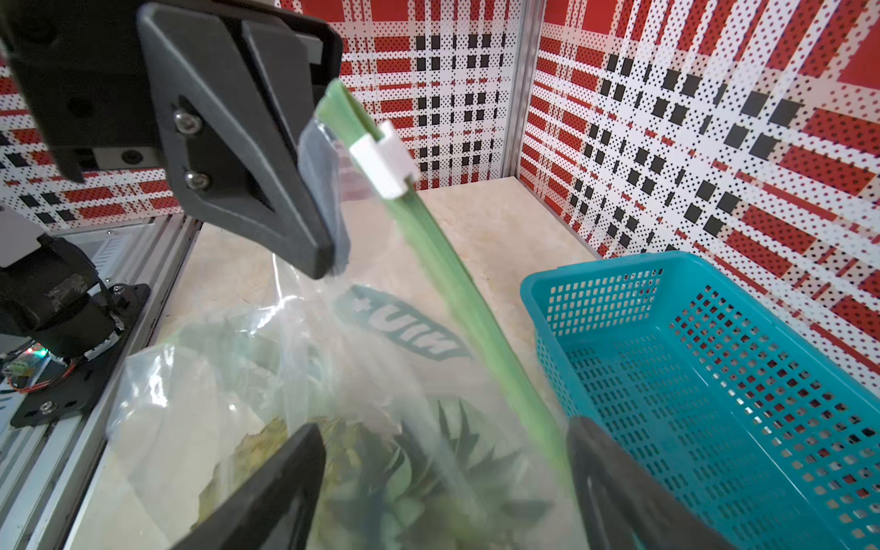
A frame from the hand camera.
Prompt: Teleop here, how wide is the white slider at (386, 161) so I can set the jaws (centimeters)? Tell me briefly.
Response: From the image, the width of the white slider at (386, 161) is estimated at 1.3 centimeters.

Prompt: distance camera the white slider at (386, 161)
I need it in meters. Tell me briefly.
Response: Measured from the camera, the white slider at (386, 161) is 0.081 meters away.

